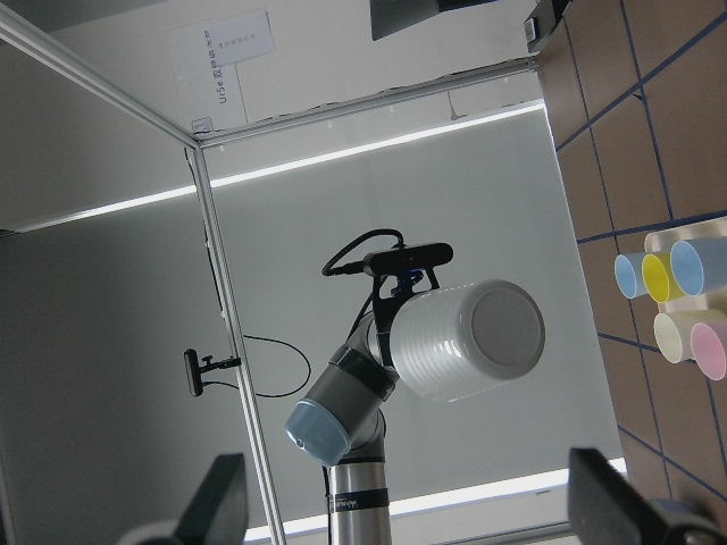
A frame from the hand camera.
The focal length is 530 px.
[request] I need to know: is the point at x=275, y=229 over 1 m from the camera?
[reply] yes
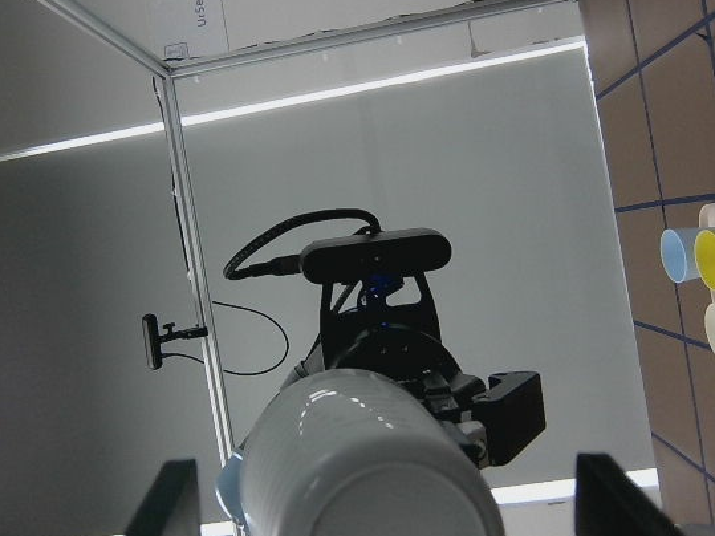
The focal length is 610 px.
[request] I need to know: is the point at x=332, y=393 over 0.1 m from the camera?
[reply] yes
